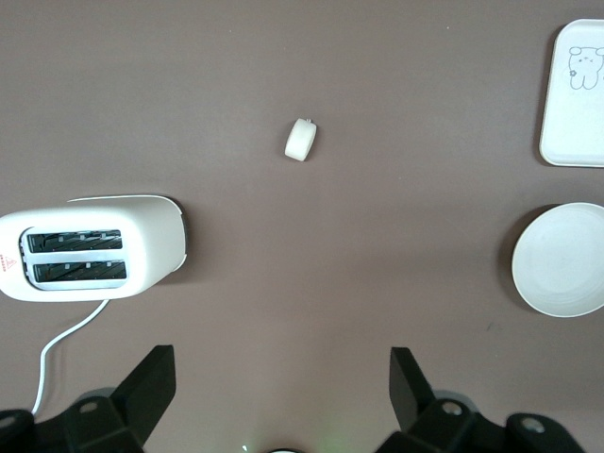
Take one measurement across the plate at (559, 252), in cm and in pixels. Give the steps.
Actual span ≈ 18.9 cm
Edge pixels: (557, 207), (557, 316)
Span in pixels = 316 - 207 = 109 px
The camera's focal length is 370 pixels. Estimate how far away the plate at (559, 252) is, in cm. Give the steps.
Depth = focal length * actual span / span in pixels = 370 * 18.9 / 109 = 64.2 cm
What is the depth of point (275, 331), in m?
0.661
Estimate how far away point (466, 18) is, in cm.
56.3
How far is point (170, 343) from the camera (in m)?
0.670
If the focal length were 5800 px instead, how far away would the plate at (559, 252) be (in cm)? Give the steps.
Depth = focal length * actual span / span in pixels = 5800 * 18.9 / 109 = 1005.7 cm
